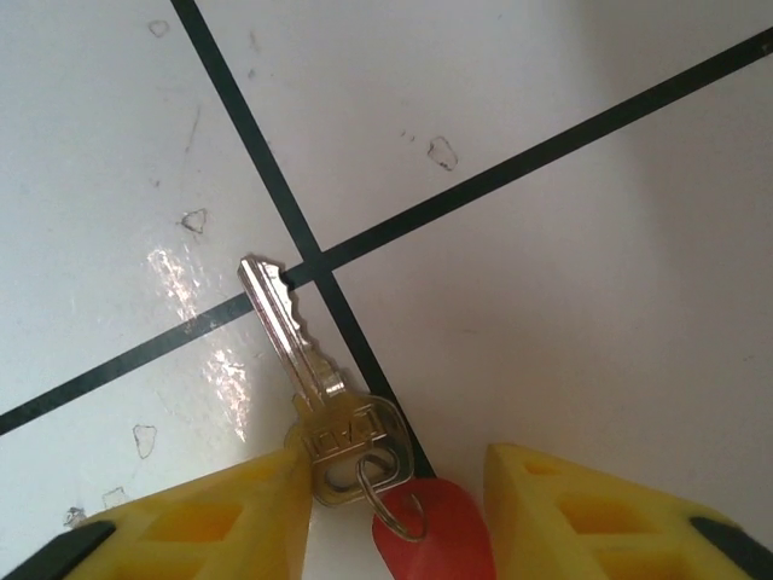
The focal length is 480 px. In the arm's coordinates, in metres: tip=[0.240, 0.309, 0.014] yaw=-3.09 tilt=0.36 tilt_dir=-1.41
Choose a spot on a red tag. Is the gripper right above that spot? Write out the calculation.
Red tag: pixel (454, 550)
Where the gripper would land: (397, 466)
Gap right in the picture: about 0.011 m
Gap up in the picture: about -0.016 m
Picture right, in the arm's axes = (cos(yaw), sin(yaw)) = (cos(-3.09), sin(-3.09)) = (-0.999, -0.052)
Picture up, in the arm's axes = (-sin(yaw), cos(yaw)) = (0.052, -0.999)
Move = gap right * picture right + gap up * picture up = 0.011 * (-0.999, -0.052) + (-0.016) * (0.052, -0.999) = (-0.012, 0.015) m
Goal = tip + move = (0.240, 0.309) + (-0.012, 0.015) = (0.228, 0.324) m
Distance to move = sqrt((-0.012)^2 + 0.015^2) = 0.019 m
Lined up (within 0.02 m)? 0.019 < 0.02, so yes
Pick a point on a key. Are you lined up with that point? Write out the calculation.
Key: pixel (342, 425)
Where the gripper would land: (397, 466)
Gap right in the picture: about -0.011 m
Gap up in the picture: about 0.009 m
Picture right, in the arm's axes = (cos(yaw), sin(yaw)) = (cos(-3.09), sin(-3.09)) = (-0.999, -0.052)
Picture up, in the arm's axes = (-sin(yaw), cos(yaw)) = (0.052, -0.999)
Move = gap right * picture right + gap up * picture up = -0.011 * (-0.999, -0.052) + 0.009 * (0.052, -0.999) = (0.011, -0.008) m
Goal = tip + move = (0.240, 0.309) + (0.011, -0.008) = (0.251, 0.301) m
Distance to move = sqrt(0.011^2 + (-0.008)^2) = 0.014 m
Lined up (within 0.02 m)? 0.014 < 0.02, so yes
